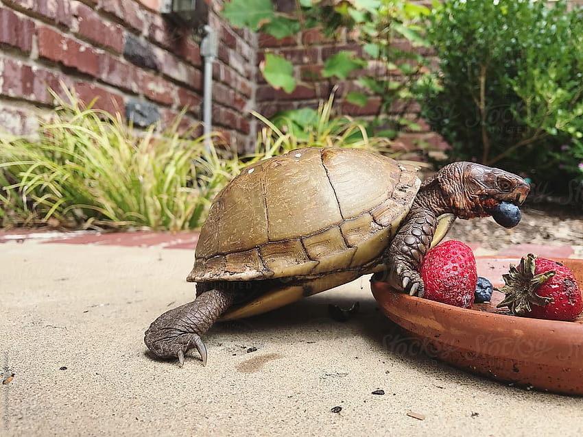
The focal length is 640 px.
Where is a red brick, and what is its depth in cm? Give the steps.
Pixel: (66, 51)
Edge pixels: (36, 33), (97, 67)
Apparent size = √((97 - 36)² + (67 - 33)²) = 70 px
Actual size ≈ 12.7 cm
Depth = focal length × actual size / apparent size = 640 × 12.7 / 70 = 116.1 cm
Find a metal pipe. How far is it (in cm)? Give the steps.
Pixel: (207, 89)
Edge pixels: (207, 151), (208, 26)
Apparent size = √((208 - 207)² + (151 - 26)²) = 125 px
Actual size ≈ 30.2 cm
Depth = focal length × actual size / apparent size = 640 × 30.2 / 125 = 154.6 cm
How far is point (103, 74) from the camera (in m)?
1.262
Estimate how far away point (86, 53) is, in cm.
121.7
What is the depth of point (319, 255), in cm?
67.8
